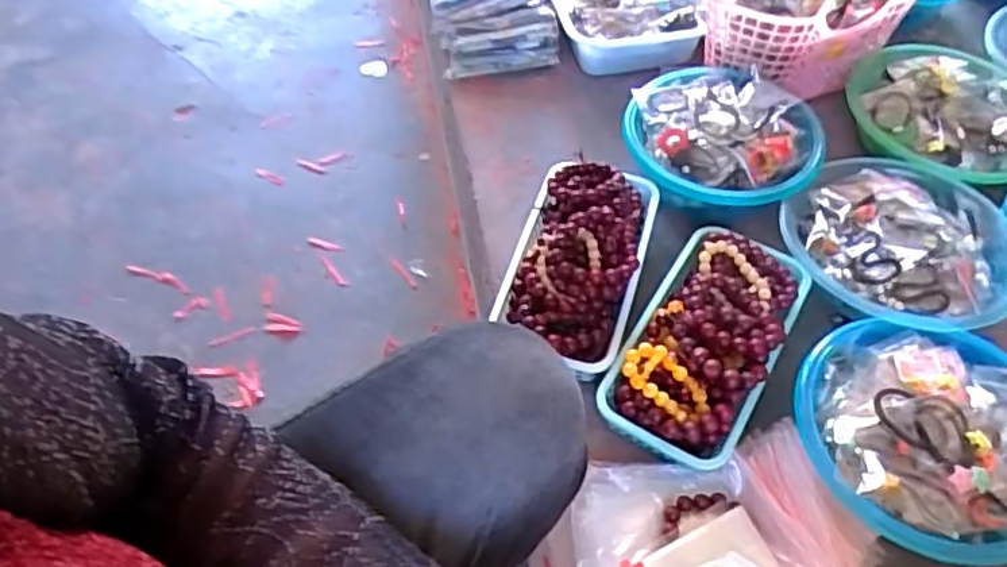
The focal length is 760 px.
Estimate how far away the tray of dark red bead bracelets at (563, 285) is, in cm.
77.4
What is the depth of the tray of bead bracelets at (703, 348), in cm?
72.5
